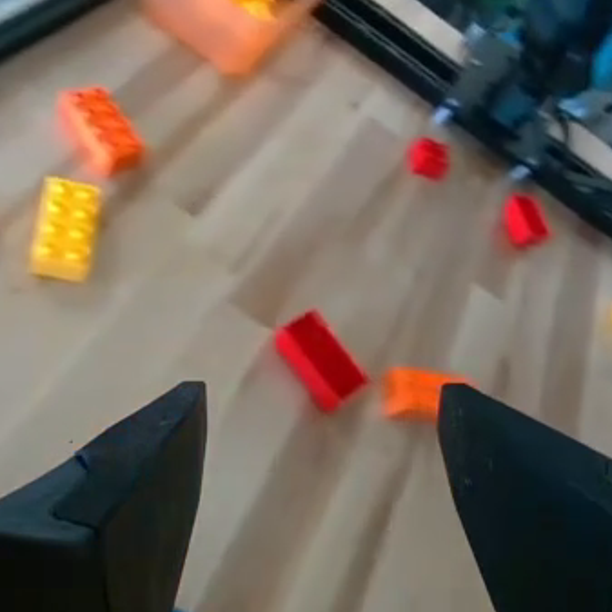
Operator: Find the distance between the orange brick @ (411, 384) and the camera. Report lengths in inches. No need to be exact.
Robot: approximately 16 inches
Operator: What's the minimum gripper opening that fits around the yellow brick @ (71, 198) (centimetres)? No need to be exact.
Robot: approximately 3 centimetres
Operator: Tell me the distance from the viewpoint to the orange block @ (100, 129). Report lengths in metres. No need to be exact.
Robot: approximately 0.42 metres
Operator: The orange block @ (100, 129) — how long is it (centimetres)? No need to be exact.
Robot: approximately 7 centimetres
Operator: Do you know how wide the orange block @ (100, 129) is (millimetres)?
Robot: approximately 38 millimetres
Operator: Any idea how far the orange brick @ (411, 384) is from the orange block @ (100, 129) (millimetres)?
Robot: approximately 284 millimetres
